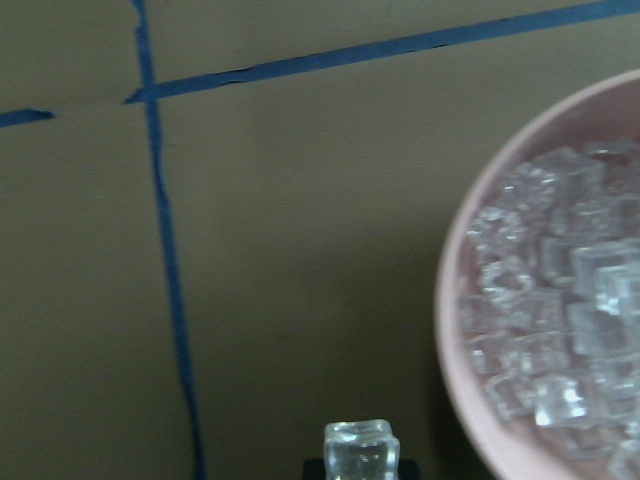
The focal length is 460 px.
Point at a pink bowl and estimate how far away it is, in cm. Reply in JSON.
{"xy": [603, 112], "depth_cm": 20.1}
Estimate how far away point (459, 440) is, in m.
0.283
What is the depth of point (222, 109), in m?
0.306
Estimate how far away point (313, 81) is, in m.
0.296
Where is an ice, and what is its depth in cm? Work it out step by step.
Pixel: (361, 449)
Edge pixels: (324, 450), (398, 450)
Size in the image = 398 - 324 = 74 px
Real size: about 2.1 cm
Distance = focal length * real size / size in the image = 460 * 2.1 / 74 = 13.1 cm
